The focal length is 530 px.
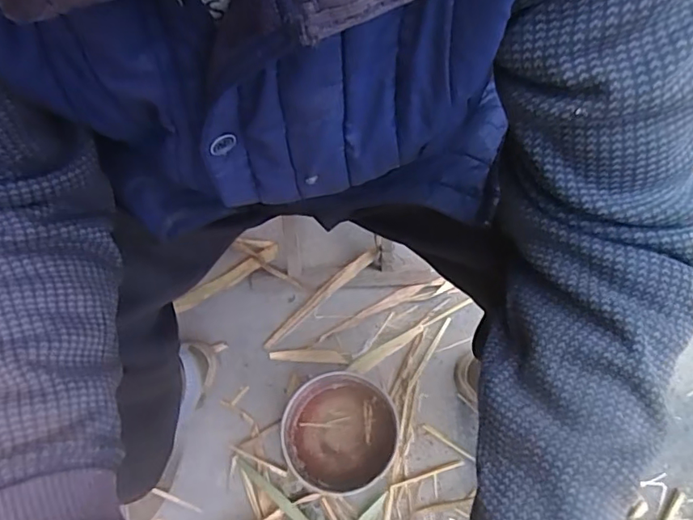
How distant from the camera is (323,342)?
85.1 centimetres

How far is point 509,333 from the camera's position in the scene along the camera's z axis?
0.325 metres

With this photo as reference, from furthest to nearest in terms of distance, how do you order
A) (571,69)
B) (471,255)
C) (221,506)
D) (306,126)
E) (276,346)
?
(276,346)
(221,506)
(471,255)
(306,126)
(571,69)

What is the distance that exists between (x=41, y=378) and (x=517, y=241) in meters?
0.284

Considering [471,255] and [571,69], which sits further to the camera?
[471,255]

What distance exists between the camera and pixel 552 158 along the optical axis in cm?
26.6

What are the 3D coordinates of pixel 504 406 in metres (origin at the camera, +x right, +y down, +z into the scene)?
(0.088, 0.081, 0.288)

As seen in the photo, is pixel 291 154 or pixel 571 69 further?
pixel 291 154

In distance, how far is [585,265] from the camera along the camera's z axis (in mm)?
281

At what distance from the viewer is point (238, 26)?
0.206 m

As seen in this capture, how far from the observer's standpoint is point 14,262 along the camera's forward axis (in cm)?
31.6

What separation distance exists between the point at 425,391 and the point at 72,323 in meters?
0.605

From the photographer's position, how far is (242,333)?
86.9cm

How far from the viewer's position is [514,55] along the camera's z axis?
24.1 cm

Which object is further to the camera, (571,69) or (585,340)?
(585,340)

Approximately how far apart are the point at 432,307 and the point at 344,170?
0.601 metres

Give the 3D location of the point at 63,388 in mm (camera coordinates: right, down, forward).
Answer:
(-152, 70, 291)

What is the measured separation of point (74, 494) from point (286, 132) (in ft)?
0.697

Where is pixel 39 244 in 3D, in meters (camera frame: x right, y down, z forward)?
(-0.183, -0.009, 0.325)

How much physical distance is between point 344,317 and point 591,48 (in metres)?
0.687

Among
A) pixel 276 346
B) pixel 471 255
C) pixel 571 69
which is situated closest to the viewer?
pixel 571 69

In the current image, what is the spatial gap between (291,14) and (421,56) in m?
0.073

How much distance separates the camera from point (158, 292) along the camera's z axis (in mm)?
449
